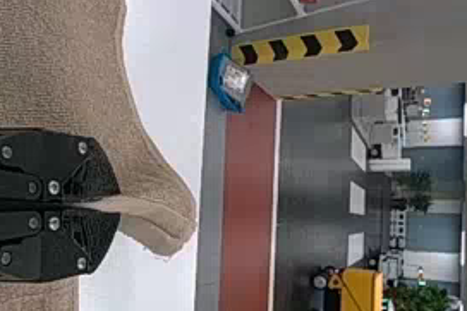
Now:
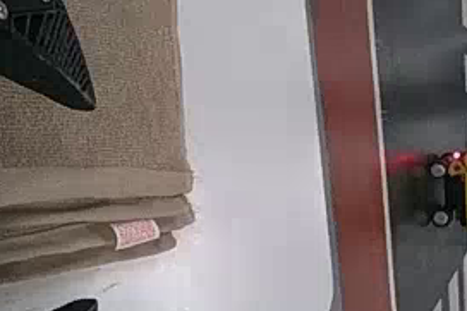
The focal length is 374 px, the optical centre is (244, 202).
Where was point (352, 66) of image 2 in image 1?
[256, 181]
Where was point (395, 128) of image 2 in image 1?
[287, 236]
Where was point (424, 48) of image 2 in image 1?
[319, 172]
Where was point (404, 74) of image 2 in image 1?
[300, 193]
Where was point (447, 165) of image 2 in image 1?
[328, 278]
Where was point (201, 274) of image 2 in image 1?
out of view
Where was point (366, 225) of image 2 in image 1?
out of view
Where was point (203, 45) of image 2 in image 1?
[90, 291]
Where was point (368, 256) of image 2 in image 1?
out of view
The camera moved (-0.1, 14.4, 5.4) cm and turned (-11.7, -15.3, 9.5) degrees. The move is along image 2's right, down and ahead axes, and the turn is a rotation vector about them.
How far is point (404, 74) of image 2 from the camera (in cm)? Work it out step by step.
Same point in image 1: (300, 193)
Lens distortion: small
Without the rotation = (300, 193) rotated by (11.7, 15.3, -9.5) degrees = (403, 92)
Shift in y = 92 − 74 = 18 px
Pixels from centre = 92 − 202 = -110 px
Depth = (focal length × move down − pixels from centre × move ahead) / shift = (374 × 14.4 − (-110) × 5.4) / 18 = (5385.6 − (-594)) / 18 = 5979.6 / 18 = 332.2 cm
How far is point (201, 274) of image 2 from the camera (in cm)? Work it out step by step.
Same point in image 1: out of view, so can't triangulate
Estimated depth ≈ 29.0 cm
